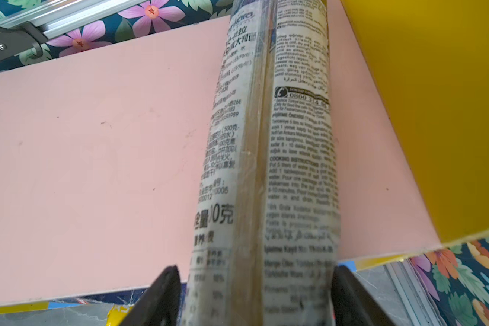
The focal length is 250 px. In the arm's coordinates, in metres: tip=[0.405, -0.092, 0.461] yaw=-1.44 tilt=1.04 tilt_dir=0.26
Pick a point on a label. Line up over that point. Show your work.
Label: pixel (302, 225)
Where the gripper would land: (250, 277)
Error right in the picture ≈ 0.021 m
Error up in the picture ≈ 0.017 m
Picture right, in the arm's axes = (cos(yaw), sin(yaw)) = (cos(-1.44), sin(-1.44)) = (0.130, -0.991)
Picture up, in the arm's axes = (-sin(yaw), cos(yaw)) = (0.991, 0.130)
Move = error right · picture right + error up · picture up = 0.021 · (0.130, -0.991) + 0.017 · (0.991, 0.130) = (0.020, -0.019) m
Goal = tip + move = (0.405, -0.092) + (0.020, -0.019) = (0.425, -0.111) m
Length of the move = √(0.020² + (-0.019)²) = 0.028 m
Lined up already (within 0.02 m)? 0.028 ≥ 0.02, so no
